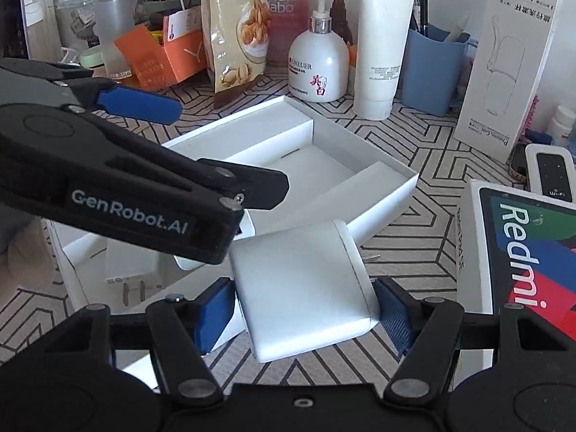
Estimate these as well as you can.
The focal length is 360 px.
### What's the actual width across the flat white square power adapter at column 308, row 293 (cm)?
4.9 centimeters

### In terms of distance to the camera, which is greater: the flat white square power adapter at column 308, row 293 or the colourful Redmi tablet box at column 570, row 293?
the colourful Redmi tablet box

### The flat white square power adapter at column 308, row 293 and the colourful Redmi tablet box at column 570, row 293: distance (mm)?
192 millimeters

